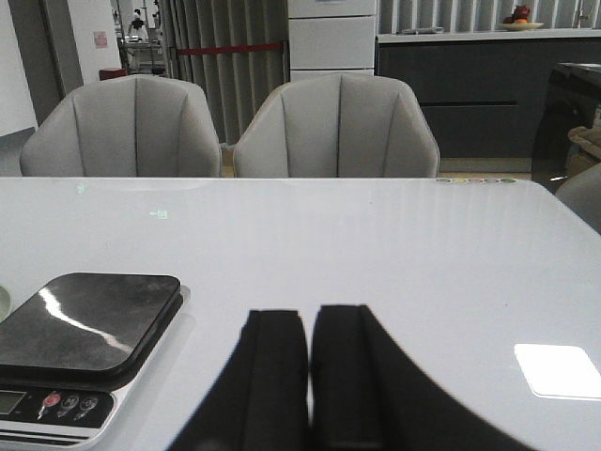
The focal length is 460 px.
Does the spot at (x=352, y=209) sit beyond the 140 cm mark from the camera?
nope
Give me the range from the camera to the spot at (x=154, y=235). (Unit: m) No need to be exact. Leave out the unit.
0.66
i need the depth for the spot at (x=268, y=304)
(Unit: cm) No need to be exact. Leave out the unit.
49
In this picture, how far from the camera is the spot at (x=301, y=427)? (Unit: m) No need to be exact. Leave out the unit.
0.07
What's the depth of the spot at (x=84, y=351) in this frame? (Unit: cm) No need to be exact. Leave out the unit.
37
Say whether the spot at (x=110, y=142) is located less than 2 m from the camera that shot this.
yep
